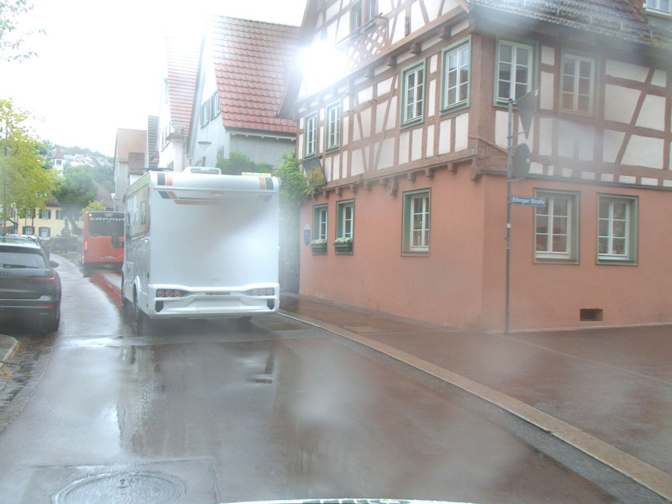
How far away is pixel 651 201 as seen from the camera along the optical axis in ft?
45.1

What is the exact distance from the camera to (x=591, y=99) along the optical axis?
13268 millimetres

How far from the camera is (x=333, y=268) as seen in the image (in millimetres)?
18055

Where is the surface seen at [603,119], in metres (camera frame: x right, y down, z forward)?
(5.06, -2.39, 12.92)

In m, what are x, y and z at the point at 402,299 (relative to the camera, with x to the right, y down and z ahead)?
(1.44, 0.97, 14.64)

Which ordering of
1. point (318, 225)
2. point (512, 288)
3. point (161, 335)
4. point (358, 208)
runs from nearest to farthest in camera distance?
point (161, 335) → point (512, 288) → point (358, 208) → point (318, 225)

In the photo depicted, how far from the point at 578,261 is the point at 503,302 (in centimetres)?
188

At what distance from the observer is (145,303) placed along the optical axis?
12.0 metres

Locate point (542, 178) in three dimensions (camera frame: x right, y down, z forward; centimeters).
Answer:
(381, -129, 1259)

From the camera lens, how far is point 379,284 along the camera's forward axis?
15.6 m

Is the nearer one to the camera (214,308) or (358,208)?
(214,308)

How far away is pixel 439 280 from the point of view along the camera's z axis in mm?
13398

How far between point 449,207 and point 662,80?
5.12 meters

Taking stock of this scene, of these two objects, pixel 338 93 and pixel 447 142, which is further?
pixel 338 93

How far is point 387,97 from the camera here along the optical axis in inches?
603

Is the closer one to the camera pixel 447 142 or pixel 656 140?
pixel 447 142

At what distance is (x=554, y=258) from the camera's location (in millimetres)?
12741

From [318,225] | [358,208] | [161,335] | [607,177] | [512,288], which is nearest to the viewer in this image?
[161,335]

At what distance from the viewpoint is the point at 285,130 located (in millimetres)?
27772

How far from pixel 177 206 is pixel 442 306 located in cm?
556

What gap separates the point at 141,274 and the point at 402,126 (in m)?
6.25

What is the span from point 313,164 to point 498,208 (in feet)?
23.6

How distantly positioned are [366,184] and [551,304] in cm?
533
